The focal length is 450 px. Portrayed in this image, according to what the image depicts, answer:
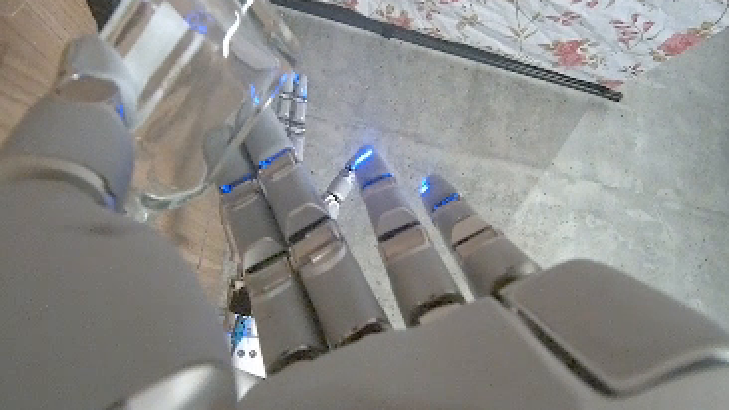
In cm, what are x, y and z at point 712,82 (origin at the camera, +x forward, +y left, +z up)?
(122.9, -93.1, 29.9)

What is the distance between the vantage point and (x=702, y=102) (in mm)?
1214

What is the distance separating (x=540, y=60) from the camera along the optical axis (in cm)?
102.1

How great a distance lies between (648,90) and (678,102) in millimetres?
91

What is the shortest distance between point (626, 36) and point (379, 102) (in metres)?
0.502

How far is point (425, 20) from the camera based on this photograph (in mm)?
954

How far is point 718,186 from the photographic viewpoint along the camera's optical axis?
1186mm

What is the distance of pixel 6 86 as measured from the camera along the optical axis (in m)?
0.214

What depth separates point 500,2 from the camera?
85.0cm

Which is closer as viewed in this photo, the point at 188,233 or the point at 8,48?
the point at 8,48

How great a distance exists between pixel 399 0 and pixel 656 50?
0.516 meters

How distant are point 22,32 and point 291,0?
0.819m

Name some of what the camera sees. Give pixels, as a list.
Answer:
- glass shaker (186,38)

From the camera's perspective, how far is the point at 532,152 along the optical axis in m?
1.100

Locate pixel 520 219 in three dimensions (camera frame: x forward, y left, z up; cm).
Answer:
(107.4, -37.3, -3.5)

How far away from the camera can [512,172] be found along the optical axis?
1.085 meters
